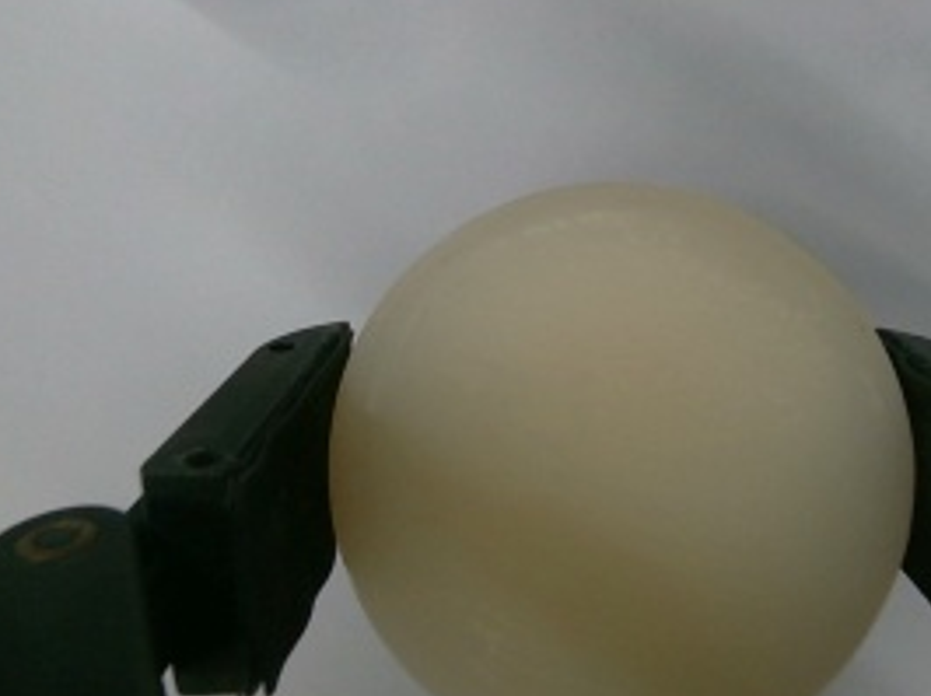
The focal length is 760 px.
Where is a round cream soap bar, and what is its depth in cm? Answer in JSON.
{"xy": [621, 449], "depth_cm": 7.6}
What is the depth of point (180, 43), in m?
0.147
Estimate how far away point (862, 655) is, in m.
0.133
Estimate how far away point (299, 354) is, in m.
0.087
